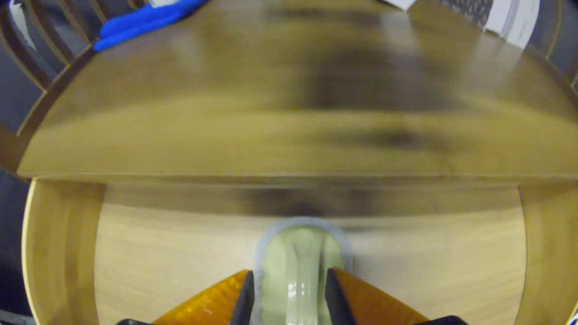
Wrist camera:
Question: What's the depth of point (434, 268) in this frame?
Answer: 6.3 inches

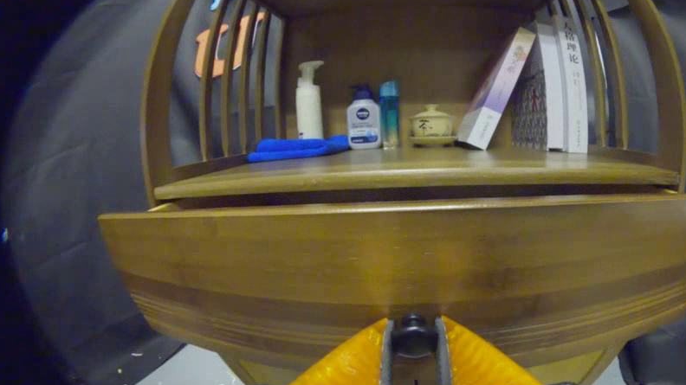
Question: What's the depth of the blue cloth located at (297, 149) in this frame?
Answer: 17.2 inches

